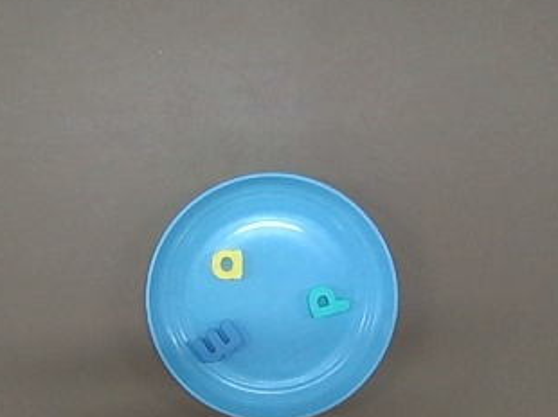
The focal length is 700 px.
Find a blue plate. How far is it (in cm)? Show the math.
Position in the image: (274, 290)
Endpoints: (148, 298), (396, 298)
Apparent span = 396 - 148 = 248 px
Real span ~ 19.5 cm
Distance from the camera = focal length * real span / apparent span = 700 * 19.5 / 248 = 55.0 cm
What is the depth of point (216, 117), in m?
0.56
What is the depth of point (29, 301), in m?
0.57
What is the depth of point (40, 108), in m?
0.56
